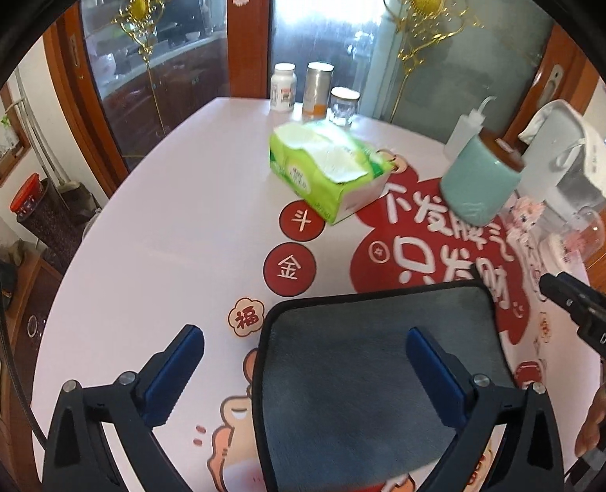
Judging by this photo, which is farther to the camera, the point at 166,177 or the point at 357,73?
the point at 357,73

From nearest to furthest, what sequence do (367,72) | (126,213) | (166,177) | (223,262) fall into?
(223,262), (126,213), (166,177), (367,72)

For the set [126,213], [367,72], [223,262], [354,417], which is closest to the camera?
[354,417]

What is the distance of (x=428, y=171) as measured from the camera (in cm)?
38.7

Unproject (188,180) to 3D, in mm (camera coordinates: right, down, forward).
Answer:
(-168, -99, 318)

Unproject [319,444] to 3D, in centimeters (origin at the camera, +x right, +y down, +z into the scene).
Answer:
(1.4, 16.4, 14.9)

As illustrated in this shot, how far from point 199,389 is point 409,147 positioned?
0.52 m

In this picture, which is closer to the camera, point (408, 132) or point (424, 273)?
point (424, 273)

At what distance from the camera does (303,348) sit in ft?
0.67

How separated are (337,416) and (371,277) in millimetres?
150

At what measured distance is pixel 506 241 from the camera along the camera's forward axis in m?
0.32

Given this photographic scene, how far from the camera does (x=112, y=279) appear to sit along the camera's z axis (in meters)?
0.23

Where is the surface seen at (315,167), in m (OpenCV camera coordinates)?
(0.014, -0.085, 0.253)

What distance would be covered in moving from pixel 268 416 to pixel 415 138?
55.5 cm

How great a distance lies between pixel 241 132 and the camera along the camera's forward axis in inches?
15.51

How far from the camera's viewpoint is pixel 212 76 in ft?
4.37

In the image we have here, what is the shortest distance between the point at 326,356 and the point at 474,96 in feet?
2.04

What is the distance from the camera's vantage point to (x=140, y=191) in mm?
302

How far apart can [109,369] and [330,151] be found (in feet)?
1.15

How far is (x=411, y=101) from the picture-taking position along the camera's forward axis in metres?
0.45

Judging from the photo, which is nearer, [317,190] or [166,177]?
[317,190]

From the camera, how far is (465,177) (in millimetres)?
286

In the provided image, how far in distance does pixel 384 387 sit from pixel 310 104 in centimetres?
47.9
